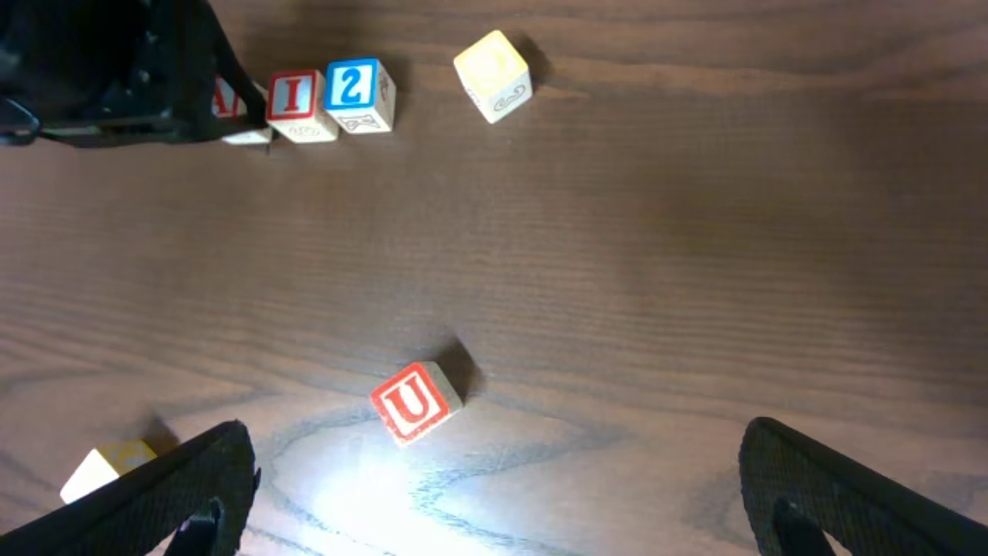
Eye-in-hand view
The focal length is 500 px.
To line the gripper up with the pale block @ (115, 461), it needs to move 8 in left.
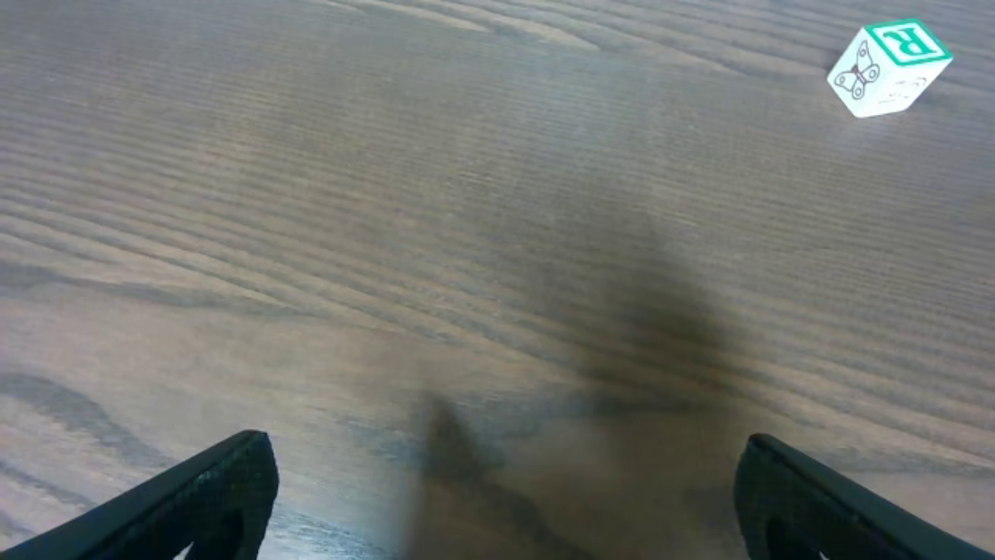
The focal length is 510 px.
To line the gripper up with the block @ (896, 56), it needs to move 7 in right.
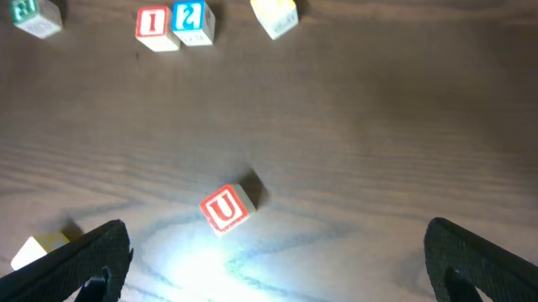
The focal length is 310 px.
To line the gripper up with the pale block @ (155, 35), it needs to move 4 in left.
